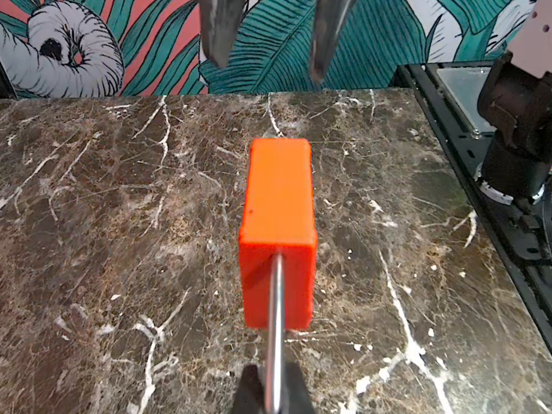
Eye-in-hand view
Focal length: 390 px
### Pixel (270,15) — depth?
621 millimeters

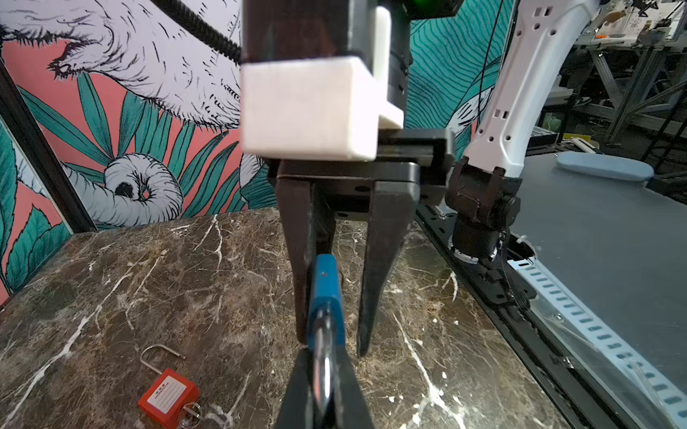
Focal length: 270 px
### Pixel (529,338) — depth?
359 millimeters

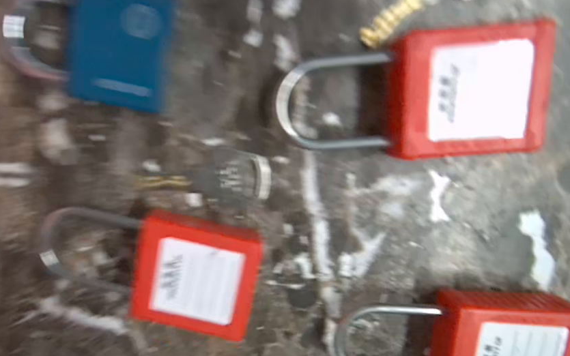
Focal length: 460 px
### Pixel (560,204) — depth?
197 millimeters

